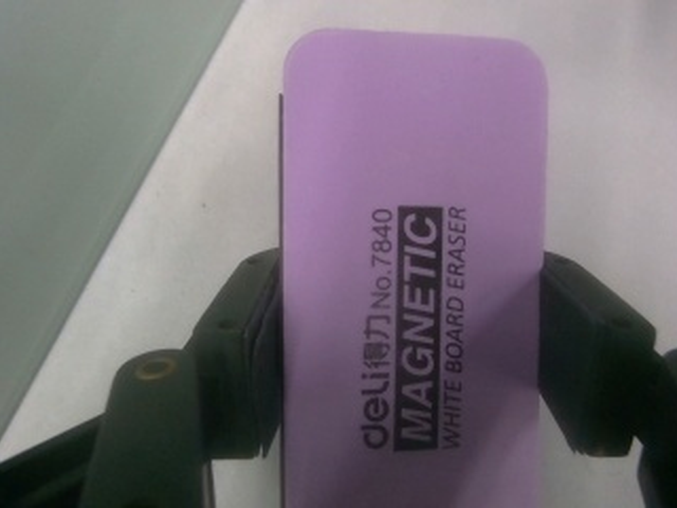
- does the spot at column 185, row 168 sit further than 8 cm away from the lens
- yes
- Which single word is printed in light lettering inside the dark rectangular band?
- Magnetic
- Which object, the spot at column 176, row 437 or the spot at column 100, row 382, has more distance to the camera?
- the spot at column 100, row 382
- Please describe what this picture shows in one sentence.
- A purple Deli whiteboard eraser is positioned between two black gripper fingers above a pale surface, with a grey-green area at the upper left.
